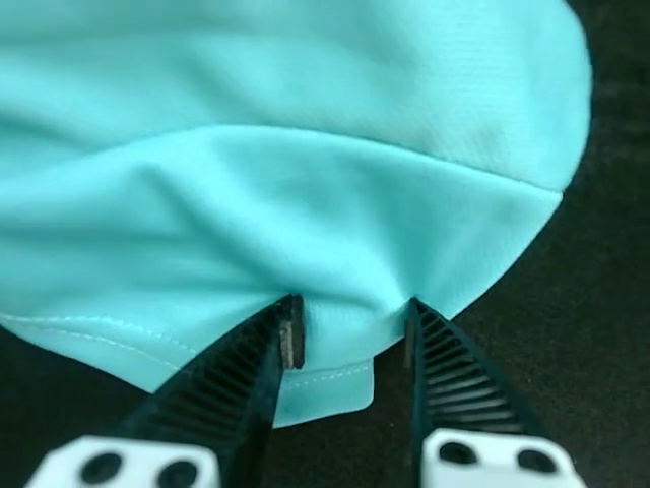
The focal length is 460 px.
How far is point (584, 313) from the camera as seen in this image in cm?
12.0

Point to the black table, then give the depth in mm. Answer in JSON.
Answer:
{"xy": [609, 306], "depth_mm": 120}

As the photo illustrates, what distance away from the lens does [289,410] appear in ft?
0.428

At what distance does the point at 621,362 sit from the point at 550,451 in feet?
0.217

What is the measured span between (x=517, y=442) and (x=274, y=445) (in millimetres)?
80

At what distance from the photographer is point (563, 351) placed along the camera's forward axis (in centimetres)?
12.4

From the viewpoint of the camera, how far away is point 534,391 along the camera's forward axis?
0.129 m

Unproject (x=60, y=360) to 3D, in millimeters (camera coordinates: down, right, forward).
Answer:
(34, -71, 128)

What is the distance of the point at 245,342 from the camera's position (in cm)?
10.7

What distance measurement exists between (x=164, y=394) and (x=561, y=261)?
97 millimetres

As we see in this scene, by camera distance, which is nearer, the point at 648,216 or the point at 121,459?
the point at 121,459

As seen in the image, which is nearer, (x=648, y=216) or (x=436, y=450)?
(x=436, y=450)

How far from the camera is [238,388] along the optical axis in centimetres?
9.5

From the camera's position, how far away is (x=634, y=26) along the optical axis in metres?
0.098

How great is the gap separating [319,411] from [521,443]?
0.064m

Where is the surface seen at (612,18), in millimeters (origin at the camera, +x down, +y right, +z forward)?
(-47, 63, 98)

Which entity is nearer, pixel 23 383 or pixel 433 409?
pixel 433 409

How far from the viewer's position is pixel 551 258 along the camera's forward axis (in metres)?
0.115
